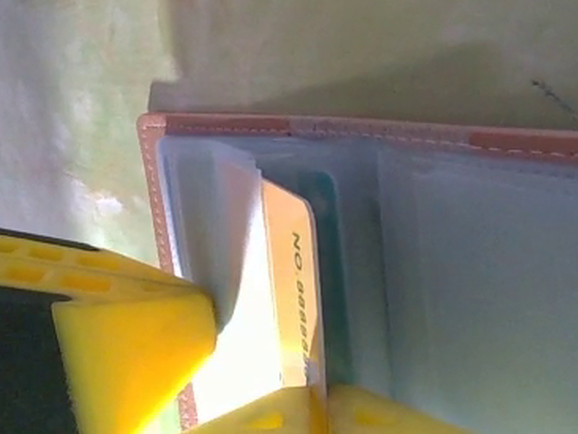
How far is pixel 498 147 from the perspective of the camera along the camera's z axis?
0.292ft

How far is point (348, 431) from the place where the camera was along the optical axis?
77 millimetres

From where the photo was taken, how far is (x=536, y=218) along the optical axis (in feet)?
0.284

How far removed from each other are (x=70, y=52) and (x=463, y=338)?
0.145 meters

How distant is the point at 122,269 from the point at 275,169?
2.10 inches

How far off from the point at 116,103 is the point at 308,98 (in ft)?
0.260

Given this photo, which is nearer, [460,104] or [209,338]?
[460,104]

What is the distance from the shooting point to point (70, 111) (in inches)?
7.84

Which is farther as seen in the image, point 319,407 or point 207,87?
point 207,87

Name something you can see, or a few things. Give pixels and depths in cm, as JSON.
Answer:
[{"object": "holder", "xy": [480, 134], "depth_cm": 9.1}, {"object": "teal card", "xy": [337, 254], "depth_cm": 10.8}]

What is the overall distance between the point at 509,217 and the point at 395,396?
4.7 centimetres

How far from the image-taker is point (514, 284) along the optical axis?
92 millimetres

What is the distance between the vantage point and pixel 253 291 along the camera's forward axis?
0.439 ft

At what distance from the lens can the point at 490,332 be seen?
9.8cm

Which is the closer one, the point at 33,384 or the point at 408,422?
the point at 408,422

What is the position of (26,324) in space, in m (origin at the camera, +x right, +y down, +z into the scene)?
(-0.047, 0.019, 0.113)

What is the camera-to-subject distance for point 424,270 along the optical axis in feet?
0.342

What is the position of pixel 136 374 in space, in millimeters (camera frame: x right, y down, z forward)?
(-31, 32, 127)
